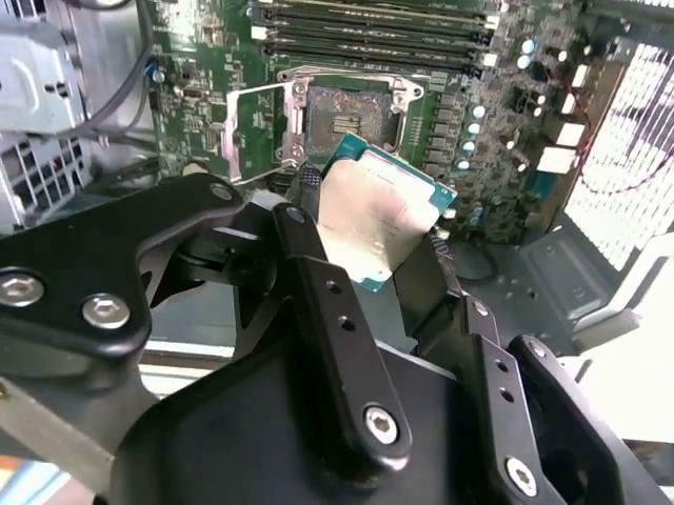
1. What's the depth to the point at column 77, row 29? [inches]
approximately 11.3 in
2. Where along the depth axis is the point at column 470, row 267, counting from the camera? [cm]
approximately 33.1 cm
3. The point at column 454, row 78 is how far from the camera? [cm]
approximately 28.8 cm
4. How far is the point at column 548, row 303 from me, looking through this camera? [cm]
approximately 26.5 cm
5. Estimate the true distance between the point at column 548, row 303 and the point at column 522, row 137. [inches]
approximately 5.0 in
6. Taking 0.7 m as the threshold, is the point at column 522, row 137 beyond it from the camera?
no
